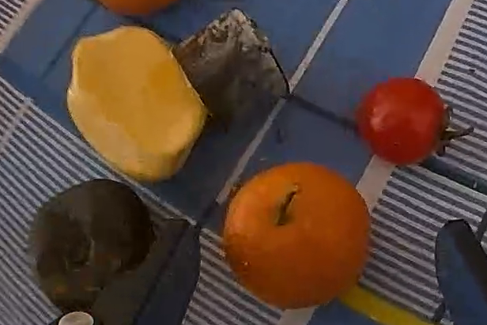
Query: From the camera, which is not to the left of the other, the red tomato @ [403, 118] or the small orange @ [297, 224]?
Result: The red tomato.
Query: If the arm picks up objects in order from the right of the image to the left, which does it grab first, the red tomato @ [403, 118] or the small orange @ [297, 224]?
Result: The red tomato.
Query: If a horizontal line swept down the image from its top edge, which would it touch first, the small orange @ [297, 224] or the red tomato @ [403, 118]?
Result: The red tomato.
